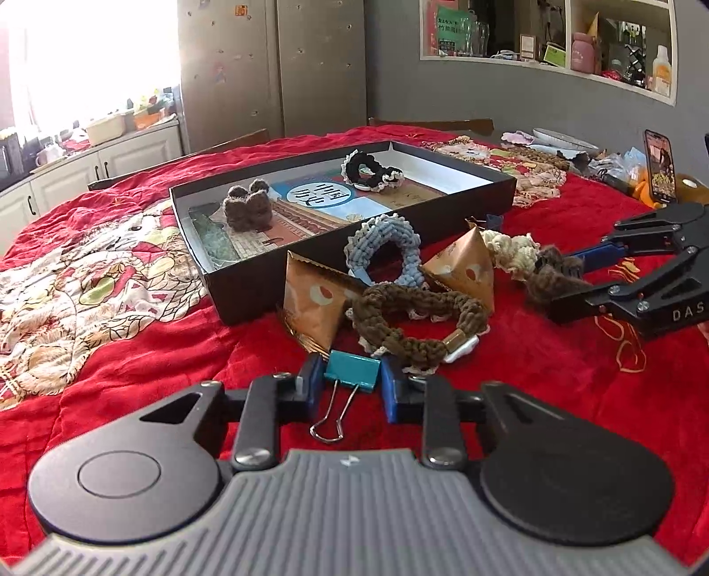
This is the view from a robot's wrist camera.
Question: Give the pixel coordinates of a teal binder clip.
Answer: (352, 369)

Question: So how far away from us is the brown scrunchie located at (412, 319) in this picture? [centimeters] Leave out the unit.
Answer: 19.2

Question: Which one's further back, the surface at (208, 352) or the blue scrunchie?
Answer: blue scrunchie

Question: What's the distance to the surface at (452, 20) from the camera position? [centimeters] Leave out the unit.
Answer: 100.8

